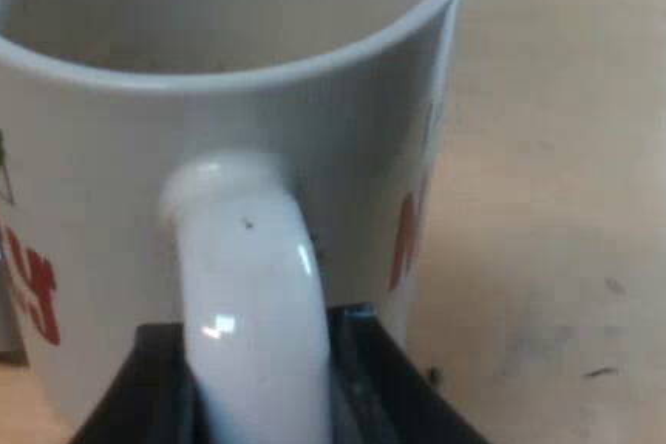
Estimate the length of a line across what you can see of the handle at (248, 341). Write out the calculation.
True size ≈ 1.5 cm
Edge pixels: (185, 351), (324, 330)
Size in pixels = √((324 − 185)² + (351 − 330)²) = 141 px
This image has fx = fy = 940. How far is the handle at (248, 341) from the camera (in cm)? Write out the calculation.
Distance = focal length × true size ÷ size in pixels = 940 × 1.5 ÷ 141 = 10.0 cm
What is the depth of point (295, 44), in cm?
18.7
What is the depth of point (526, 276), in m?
0.33
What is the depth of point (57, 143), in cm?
12.5
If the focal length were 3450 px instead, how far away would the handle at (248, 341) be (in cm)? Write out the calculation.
Distance = focal length × true size ÷ size in pixels = 3450 × 1.5 ÷ 141 = 36.7 cm
